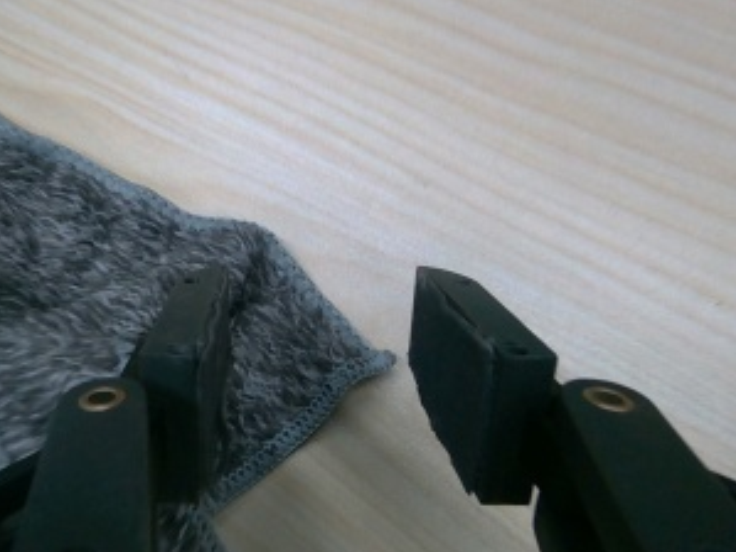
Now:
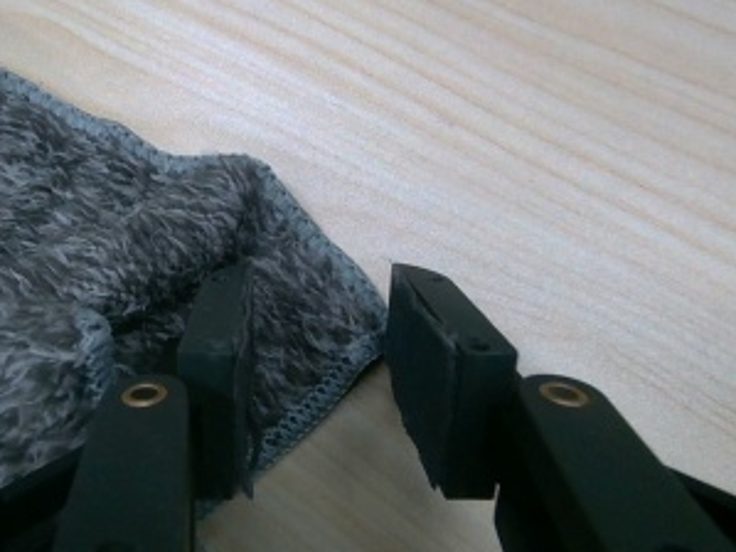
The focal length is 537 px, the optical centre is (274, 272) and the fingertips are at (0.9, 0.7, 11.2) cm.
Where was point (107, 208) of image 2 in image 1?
[137, 258]
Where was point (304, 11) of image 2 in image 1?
[302, 89]
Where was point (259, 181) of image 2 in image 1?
[265, 244]
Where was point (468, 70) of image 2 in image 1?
[440, 137]
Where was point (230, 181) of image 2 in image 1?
[241, 243]
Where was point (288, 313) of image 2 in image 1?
[282, 349]
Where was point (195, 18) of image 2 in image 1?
[212, 96]
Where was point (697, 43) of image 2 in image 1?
[636, 112]
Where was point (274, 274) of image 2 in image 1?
[273, 318]
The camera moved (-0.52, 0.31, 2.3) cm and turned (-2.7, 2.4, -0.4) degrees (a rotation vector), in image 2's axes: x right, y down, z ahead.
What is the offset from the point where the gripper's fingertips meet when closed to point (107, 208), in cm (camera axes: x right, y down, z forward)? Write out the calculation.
Same point in image 1: (137, 258)
Lens distortion: small
Without the rotation = (137, 258) rotated by (2.7, -2.4, 0.4) degrees = (113, 231)
Disparity in y = 231 - 208 = 23 px
Pixels from centre = 231 - 272 = -41 px
Depth = (focal length * move down - pixels from centre * move ahead) / disparity = (537 * 0.31 - (-41) * 2.3) / 23 = (166.47 - (-94.3)) / 23 = 260.77 / 23 = 11.3 cm
Right of the camera = (x - centre x) * depth / focal length = (107 - 274) * 11.3 / 537 = -3.5 cm
Down from the camera = (y - centre y) * depth / focal length = (208 - 272) * 11.3 / 537 = -1.3 cm
Offset = (right, down, depth) - fingertips = (-3.5, -1.3, 11.3) - (0.9, 0.7, 11.2) = (-4.4, -2.0, 0.1) cm
Between the fingers? no
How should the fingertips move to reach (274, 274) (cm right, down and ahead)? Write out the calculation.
Same point in image 1: (273, 318)
Lens distortion: small
Without the rotation = (273, 318) rotated by (2.7, -2.4, 0.4) degrees = (250, 293)
Disparity in x = 250 - 274 = -24 px
Pixels from centre = 250 - 274 = -24 px
Depth = (focal length * move right - pixels from centre * move ahead) / disparity = (537 * (-0.52) - (-24) * 2.3) / (-24) = (-279.24 - (-55.2)) / (-24) = -224.04 / (-24) = 9.3 cm
Right of the camera = (x - centre x) * depth / focal length = (274 - 274) * 9.3 / 537 = 0.0 cm
Down from the camera = (y - centre y) * depth / focal length = (274 - 272) * 9.3 / 537 = 0.0 cm
Offset = (right, down, depth) - fingertips = (0.0, 0.0, 9.3) - (0.9, 0.7, 11.2) = (-0.9, -0.7, -1.9) cm
Between the fingers? maybe
